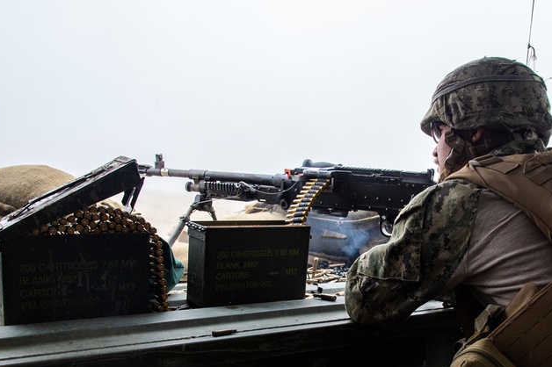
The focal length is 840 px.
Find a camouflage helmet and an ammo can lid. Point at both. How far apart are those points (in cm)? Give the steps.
Camouflage helmet: at (491, 99), depth ≈ 160.3 cm
Ammo can lid: at (73, 198), depth ≈ 143.9 cm
Offset across the image ≈ 77.3 cm
Depth offset = 160.3 − 143.9 = 16.4 cm
Straight-line distance = √(offset across the image² + depth offset²) = √(77.3² + 16.4²) = 79.0 cm
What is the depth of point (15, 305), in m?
1.405
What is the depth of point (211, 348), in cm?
141.1
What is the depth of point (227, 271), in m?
1.599
